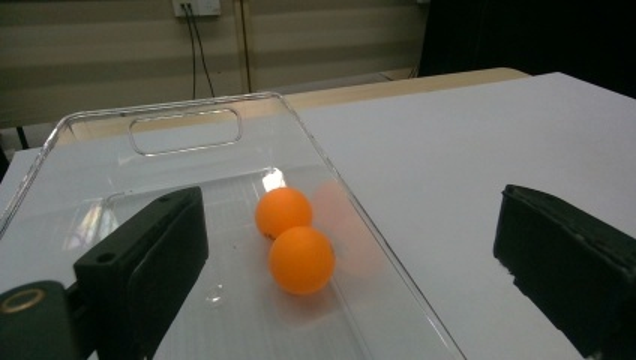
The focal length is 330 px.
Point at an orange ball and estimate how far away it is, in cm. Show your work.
Position in the image: (300, 251)
Opposite edges: (286, 290), (316, 231)
Size in the image = √((316 − 286)² + (290 − 231)²) = 66 px
Actual size ≈ 3.7 cm
Depth = focal length × actual size ÷ size in the image = 330 × 3.7 ÷ 66 = 18.5 cm
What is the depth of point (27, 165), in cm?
31.5
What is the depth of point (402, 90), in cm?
54.8
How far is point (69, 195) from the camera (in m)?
0.25
